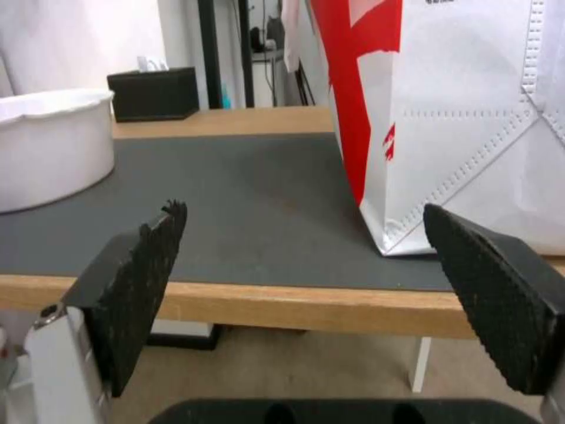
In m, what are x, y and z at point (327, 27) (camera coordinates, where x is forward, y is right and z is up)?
(0.283, 0.042, 0.135)

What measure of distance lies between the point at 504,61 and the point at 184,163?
17.84 inches

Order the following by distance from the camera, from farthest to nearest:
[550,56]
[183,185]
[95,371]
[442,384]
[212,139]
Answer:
1. [442,384]
2. [212,139]
3. [183,185]
4. [550,56]
5. [95,371]

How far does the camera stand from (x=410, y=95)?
0.246 metres

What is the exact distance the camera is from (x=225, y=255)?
0.298 metres

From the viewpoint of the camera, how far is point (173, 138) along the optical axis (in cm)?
64.0

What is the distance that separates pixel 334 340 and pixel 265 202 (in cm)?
96.9

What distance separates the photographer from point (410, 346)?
3.861 feet

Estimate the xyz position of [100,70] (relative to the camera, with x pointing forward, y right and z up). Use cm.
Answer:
(88.9, -57.4, 32.4)

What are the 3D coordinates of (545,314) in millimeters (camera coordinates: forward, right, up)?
(70, 64, -19)

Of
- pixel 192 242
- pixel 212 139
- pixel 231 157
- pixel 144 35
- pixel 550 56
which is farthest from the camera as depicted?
pixel 144 35

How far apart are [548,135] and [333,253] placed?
0.640ft

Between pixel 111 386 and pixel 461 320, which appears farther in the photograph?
pixel 461 320

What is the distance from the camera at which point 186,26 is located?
97.8 cm

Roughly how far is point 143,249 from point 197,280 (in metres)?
0.189

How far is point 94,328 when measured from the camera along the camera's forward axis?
0.071m

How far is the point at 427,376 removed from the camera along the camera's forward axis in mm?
1076

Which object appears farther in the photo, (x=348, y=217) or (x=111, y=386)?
(x=348, y=217)

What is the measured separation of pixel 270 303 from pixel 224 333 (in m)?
1.103

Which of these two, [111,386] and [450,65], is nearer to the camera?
[111,386]

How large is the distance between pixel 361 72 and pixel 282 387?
3.326 ft

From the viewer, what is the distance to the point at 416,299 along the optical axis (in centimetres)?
25.4

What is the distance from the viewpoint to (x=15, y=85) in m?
0.938
